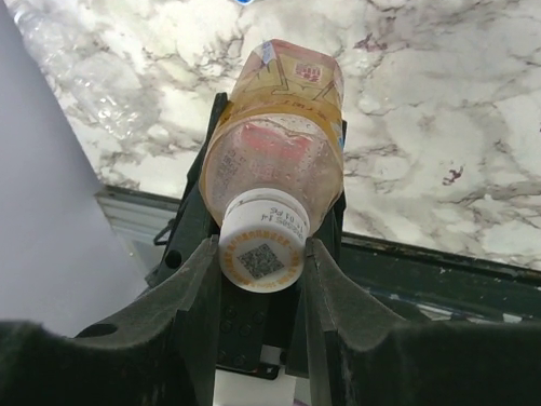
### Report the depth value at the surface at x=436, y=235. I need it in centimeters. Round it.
41

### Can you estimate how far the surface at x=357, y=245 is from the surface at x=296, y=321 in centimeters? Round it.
29

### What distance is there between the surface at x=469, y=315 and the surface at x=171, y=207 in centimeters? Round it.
44

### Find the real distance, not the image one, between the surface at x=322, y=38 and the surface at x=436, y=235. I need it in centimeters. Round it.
22

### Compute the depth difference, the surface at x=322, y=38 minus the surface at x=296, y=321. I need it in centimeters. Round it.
15

